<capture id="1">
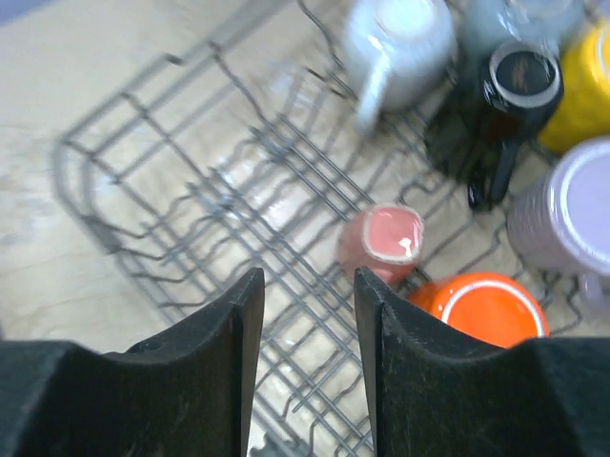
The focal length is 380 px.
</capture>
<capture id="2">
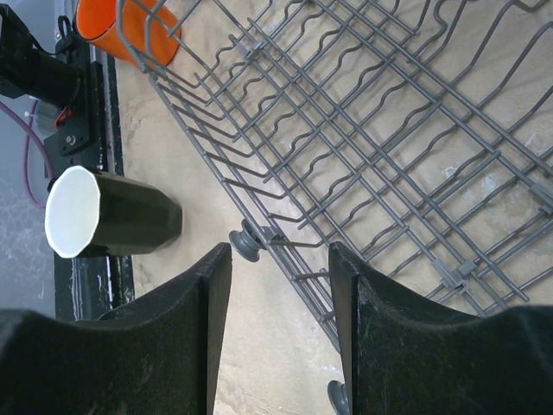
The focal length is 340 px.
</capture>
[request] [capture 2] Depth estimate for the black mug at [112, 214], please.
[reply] 29.8 centimeters
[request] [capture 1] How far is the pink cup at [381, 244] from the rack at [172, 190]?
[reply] 22.6 centimeters
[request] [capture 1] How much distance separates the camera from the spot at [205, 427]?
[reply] 7.0 centimeters
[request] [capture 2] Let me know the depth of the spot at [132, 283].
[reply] 42.2 centimeters
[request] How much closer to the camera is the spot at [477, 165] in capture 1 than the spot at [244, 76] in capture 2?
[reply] 5.0 centimeters
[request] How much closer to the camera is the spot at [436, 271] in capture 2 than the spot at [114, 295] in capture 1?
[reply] 9.4 centimeters
